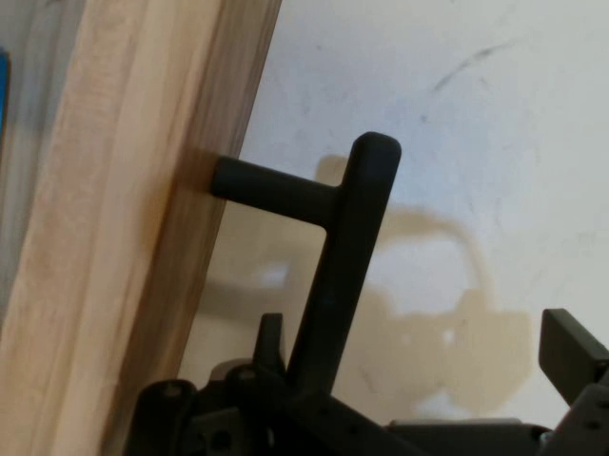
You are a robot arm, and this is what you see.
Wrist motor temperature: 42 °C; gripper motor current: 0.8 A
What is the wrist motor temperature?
The wrist motor temperature is 42 °C.
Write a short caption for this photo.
Gripper at a black bar handle
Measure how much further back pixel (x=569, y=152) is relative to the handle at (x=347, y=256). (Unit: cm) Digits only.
8.0
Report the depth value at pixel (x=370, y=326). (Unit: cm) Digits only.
25.3
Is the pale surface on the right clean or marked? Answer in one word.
Marked
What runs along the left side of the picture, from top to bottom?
A light wooden board
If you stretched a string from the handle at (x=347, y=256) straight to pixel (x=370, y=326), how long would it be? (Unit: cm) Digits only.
9.4
